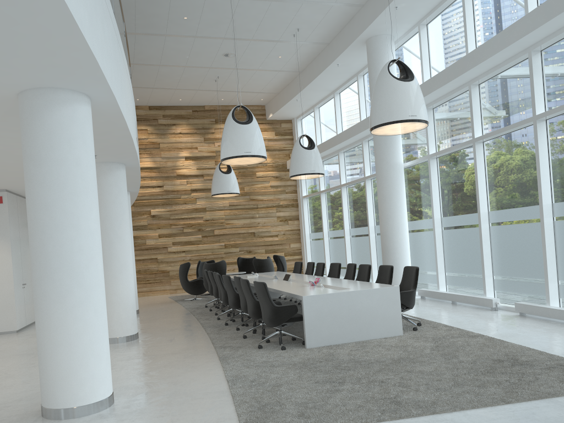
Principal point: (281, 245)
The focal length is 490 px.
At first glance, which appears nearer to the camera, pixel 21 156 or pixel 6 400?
pixel 6 400

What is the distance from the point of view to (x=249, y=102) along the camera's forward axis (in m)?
17.7

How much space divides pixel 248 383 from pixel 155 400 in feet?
3.18

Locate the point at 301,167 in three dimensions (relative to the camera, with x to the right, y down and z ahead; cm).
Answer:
(46, -186, 1171)

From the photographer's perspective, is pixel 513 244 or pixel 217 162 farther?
pixel 217 162

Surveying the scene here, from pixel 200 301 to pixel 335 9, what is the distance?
8.34 meters

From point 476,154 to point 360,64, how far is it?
17.3 feet

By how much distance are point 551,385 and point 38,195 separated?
198 inches

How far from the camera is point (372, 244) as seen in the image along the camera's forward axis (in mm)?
13819

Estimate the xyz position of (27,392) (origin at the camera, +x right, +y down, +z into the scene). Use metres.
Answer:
(-2.92, 1.69, 5.61)

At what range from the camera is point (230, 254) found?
17.9 metres

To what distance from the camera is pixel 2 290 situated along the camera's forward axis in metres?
10.4

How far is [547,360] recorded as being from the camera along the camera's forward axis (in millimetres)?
5255

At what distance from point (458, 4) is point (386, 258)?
5491 mm

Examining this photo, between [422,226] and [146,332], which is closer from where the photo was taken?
[146,332]

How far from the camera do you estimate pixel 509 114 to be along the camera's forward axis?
27.9 feet

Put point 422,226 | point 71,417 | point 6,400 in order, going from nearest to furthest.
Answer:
point 71,417
point 6,400
point 422,226

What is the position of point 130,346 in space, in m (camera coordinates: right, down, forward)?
(-2.46, 1.65, 7.94)

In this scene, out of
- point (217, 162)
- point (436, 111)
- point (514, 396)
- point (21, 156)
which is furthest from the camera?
point (217, 162)

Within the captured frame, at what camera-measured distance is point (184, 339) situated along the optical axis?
27.0 feet

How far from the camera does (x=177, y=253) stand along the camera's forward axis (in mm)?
17402

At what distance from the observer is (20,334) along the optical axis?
10.2 meters

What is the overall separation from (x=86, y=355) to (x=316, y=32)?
33.7 ft
